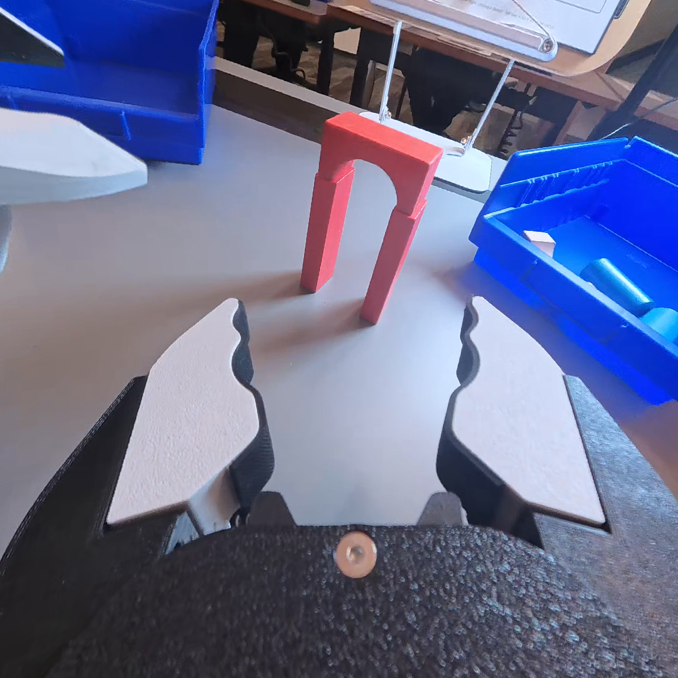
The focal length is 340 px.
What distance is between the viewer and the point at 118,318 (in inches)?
8.57

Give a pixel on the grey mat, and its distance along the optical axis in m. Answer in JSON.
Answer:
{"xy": [345, 416], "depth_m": 0.203}

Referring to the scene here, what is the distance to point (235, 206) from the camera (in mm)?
314

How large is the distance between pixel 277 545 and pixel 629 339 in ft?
0.916

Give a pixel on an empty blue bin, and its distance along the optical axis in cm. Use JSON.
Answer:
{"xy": [128, 46], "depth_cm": 45.3}

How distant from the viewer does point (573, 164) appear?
0.320 metres

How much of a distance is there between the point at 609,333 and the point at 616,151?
28.3 cm

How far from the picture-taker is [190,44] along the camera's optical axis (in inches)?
18.02

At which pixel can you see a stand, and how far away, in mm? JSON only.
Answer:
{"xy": [463, 7], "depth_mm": 333}

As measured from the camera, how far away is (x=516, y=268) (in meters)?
0.275

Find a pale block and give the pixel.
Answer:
(539, 240)

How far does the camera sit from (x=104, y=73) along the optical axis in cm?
44.0

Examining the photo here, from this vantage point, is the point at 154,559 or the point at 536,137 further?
the point at 536,137

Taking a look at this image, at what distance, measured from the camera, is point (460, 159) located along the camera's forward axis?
1.594 ft

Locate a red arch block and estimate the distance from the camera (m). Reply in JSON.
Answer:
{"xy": [382, 155], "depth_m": 0.168}

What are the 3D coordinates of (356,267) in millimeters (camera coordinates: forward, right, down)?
(289, 17, -64)

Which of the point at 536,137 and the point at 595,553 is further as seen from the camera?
the point at 536,137

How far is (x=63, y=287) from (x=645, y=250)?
1.990ft

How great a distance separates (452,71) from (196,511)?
1849 mm

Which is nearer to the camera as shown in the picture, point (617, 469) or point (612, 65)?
point (617, 469)

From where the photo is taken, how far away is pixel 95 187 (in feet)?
0.329

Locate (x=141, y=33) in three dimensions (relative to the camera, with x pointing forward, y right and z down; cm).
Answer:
(44.4, -26.6, -41.6)
